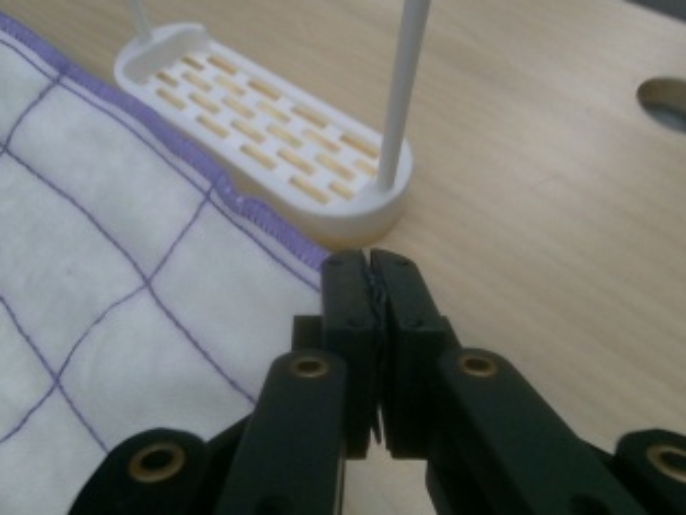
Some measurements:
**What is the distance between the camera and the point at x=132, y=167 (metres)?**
0.182

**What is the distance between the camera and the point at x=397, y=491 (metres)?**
0.161

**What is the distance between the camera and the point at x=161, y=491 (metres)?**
0.051

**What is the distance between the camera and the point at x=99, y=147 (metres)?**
0.184

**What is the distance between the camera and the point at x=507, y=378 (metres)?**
0.069

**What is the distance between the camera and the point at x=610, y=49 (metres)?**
0.302

